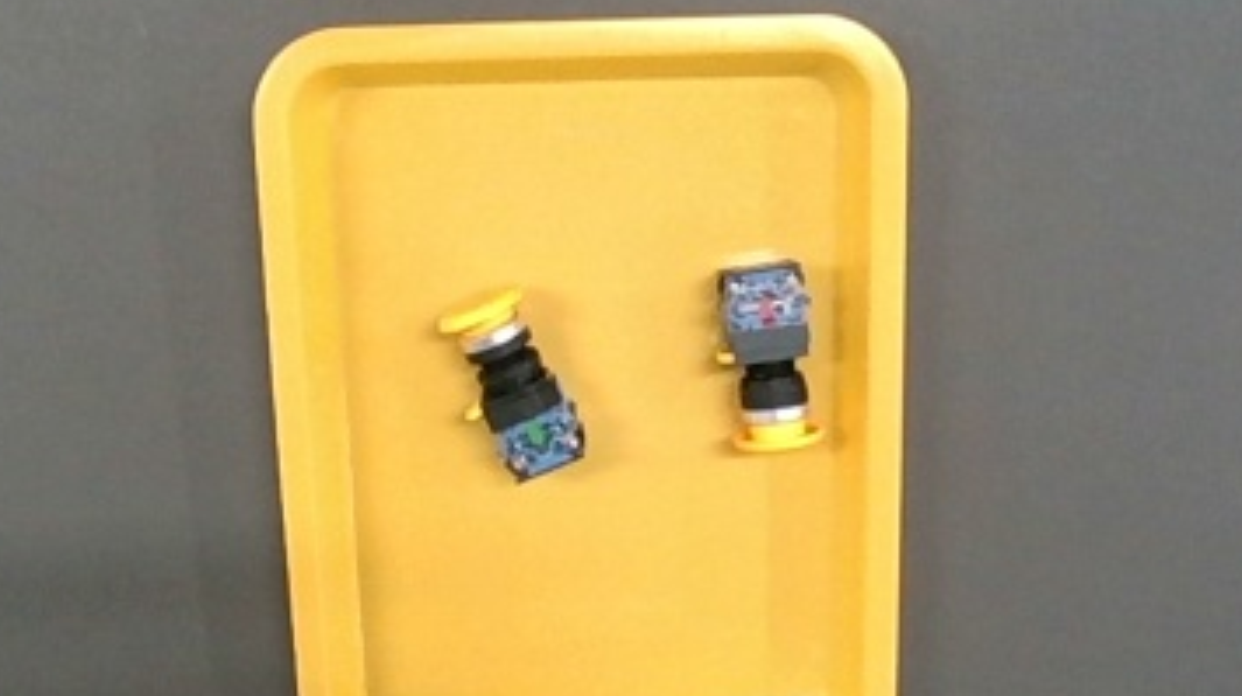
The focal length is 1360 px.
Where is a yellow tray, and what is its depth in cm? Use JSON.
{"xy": [669, 610], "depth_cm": 62.1}
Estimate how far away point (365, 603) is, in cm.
62.1
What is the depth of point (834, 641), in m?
0.620
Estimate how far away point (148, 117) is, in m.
0.579
